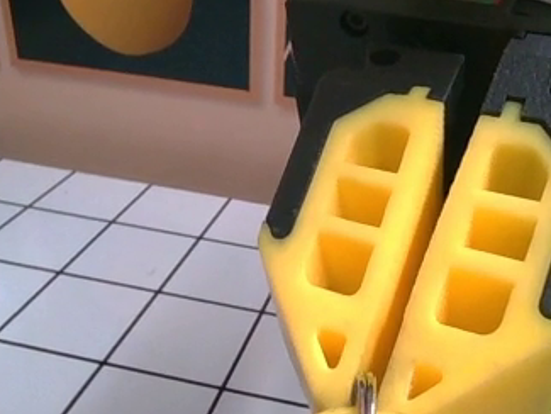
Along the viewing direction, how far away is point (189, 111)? 83.8 cm
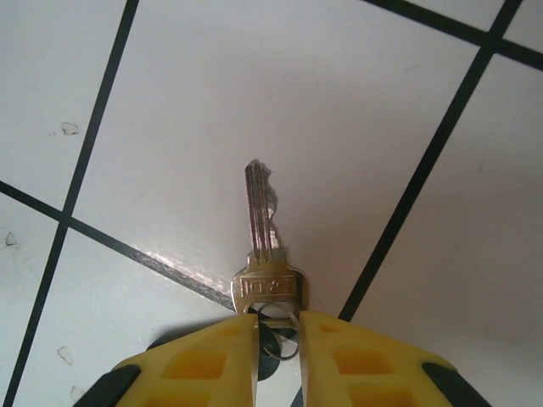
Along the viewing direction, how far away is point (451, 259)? 9.7 cm
